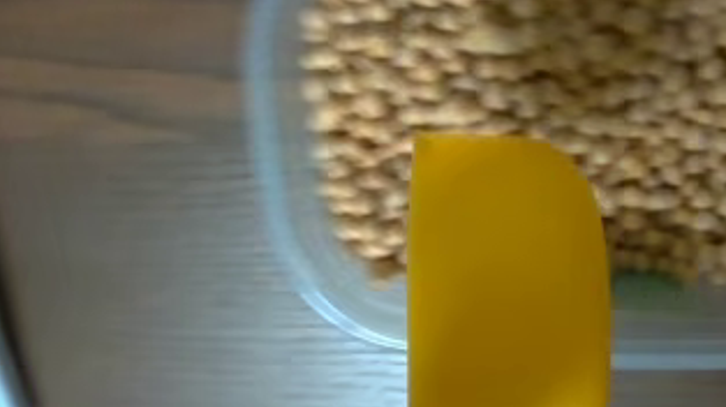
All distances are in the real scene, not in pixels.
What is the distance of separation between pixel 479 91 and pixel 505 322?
95mm

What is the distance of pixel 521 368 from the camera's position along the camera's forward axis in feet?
0.365

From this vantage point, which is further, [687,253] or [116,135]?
[116,135]

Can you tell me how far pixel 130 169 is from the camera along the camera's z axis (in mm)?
285

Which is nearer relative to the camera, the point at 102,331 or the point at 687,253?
the point at 687,253

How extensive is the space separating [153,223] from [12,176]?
2.31 inches

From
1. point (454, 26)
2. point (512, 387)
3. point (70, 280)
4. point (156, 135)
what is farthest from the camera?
point (70, 280)

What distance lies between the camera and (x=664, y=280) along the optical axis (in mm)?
203

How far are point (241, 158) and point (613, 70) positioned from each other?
13.7cm

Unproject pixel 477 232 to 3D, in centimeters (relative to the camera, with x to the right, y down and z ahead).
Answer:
(1.8, 0.5, 11.6)

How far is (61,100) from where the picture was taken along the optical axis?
11.07 inches

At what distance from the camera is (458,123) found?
0.197 m

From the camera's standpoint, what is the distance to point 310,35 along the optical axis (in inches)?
7.49

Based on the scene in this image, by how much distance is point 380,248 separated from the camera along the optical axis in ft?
0.681

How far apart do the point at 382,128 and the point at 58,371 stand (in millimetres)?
210

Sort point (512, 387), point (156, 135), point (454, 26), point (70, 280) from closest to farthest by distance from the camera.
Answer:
point (512, 387)
point (454, 26)
point (156, 135)
point (70, 280)

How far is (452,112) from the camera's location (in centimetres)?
19.7

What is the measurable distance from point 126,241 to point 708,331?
21.3cm

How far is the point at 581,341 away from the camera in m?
0.113

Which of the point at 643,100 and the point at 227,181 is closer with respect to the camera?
the point at 643,100

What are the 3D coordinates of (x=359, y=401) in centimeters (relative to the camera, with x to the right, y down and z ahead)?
(-0.1, 8.1, 30.1)

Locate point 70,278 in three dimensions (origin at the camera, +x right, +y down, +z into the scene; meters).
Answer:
(-0.119, 0.031, 0.309)

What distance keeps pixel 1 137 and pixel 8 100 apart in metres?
0.016
